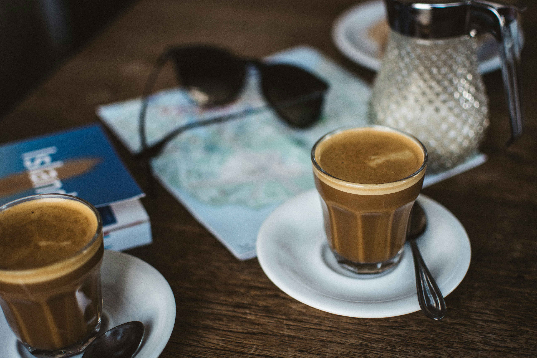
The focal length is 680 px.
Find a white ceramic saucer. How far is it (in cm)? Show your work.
Location: (341, 286)
Endpoints: (257, 256), (466, 269)
Apparent span = sqrt((466 - 257)**2 + (269 - 256)**2) = 209 px
True span ~ 13.5 cm
Depth = focal length * true span / apparent span = 680 * 13.5 / 209 = 43.9 cm
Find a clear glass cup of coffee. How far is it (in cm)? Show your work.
Location: (368, 193)
Endpoints: (365, 276), (371, 125)
Apparent span = sqrt((371 - 365)**2 + (276 - 125)**2) = 151 px
True span ~ 9.7 cm
Depth = focal length * true span / apparent span = 680 * 9.7 / 151 = 43.7 cm
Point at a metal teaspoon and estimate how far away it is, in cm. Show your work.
Location: (421, 271)
Endpoints: (414, 203), (434, 319)
Apparent span = sqrt((434 - 414)**2 + (319 - 203)**2) = 118 px
True span ~ 7.2 cm
Depth = focal length * true span / apparent span = 680 * 7.2 / 118 = 41.5 cm
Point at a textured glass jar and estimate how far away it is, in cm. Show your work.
Location: (433, 95)
Endpoints: (390, 30), (464, 158)
Apparent span = sqrt((464 - 390)**2 + (158 - 30)**2) = 148 px
True span ~ 11.1 cm
Depth = focal length * true span / apparent span = 680 * 11.1 / 148 = 51.0 cm
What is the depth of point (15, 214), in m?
0.400
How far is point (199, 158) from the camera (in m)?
0.577
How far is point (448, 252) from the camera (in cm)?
43.8
